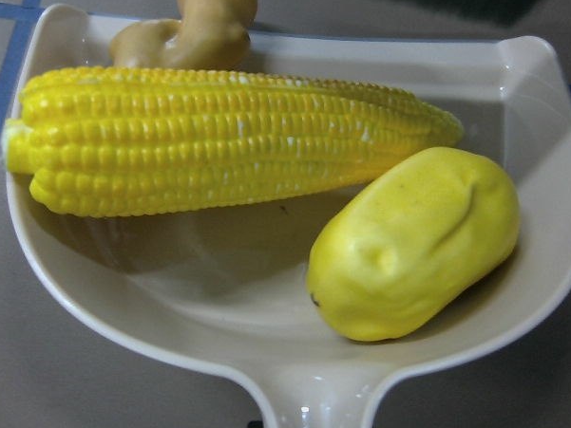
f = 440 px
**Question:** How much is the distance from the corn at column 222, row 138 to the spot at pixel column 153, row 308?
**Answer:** 7.7 cm

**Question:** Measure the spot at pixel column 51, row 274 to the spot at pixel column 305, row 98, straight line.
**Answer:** 10.8 cm

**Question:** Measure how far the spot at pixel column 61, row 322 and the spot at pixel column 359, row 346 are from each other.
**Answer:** 14.0 cm

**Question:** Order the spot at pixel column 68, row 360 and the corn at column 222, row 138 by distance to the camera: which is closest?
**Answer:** the corn at column 222, row 138

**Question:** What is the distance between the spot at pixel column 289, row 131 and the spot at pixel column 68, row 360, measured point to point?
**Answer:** 14.9 cm

